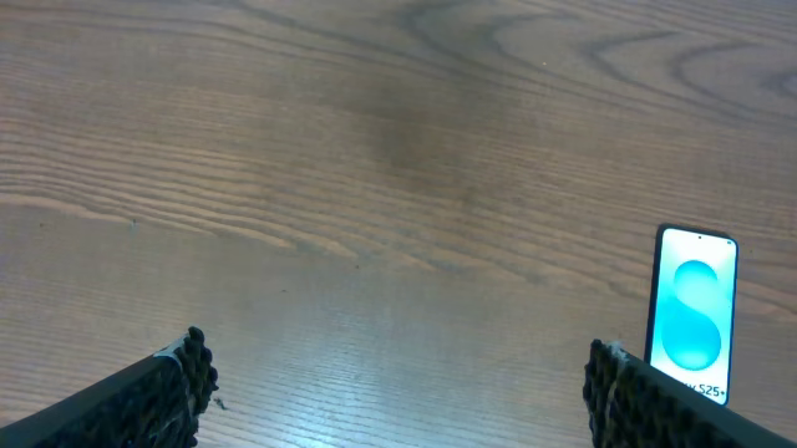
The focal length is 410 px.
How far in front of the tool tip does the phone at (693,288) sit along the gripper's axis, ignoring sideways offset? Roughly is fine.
roughly 24 centimetres
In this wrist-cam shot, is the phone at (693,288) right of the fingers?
yes
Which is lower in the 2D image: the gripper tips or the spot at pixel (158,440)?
the spot at pixel (158,440)
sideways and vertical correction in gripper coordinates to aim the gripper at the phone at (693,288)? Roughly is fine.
28 centimetres to the right, 15 centimetres down
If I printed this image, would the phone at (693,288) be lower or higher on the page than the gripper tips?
higher
